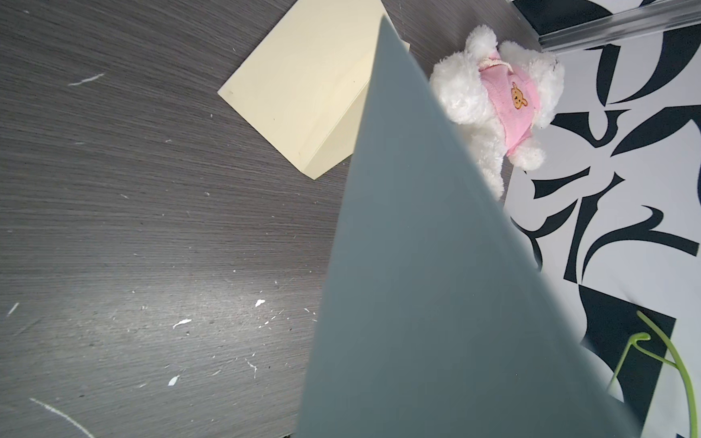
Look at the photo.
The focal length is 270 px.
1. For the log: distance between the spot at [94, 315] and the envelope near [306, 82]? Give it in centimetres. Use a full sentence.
The spot at [94, 315] and the envelope near [306, 82] are 28.4 cm apart.
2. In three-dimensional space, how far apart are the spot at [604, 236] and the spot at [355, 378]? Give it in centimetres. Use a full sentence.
The real-world distance between the spot at [604, 236] and the spot at [355, 378] is approximately 64.4 cm.
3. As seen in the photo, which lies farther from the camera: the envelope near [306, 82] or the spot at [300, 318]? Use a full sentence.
For the envelope near [306, 82] versus the spot at [300, 318], the deeper object is the spot at [300, 318].
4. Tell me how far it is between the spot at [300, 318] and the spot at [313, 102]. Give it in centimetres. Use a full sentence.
The distance from the spot at [300, 318] to the spot at [313, 102] is 25.2 cm.
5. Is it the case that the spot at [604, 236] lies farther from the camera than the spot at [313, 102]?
yes
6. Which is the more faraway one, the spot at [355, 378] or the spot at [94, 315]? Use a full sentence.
Given the spot at [355, 378] and the spot at [94, 315], the farther one from the lens is the spot at [94, 315].
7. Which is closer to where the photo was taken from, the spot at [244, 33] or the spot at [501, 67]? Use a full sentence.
Comparing how far the spot at [244, 33] and the spot at [501, 67] are from the camera, the nearer is the spot at [244, 33].
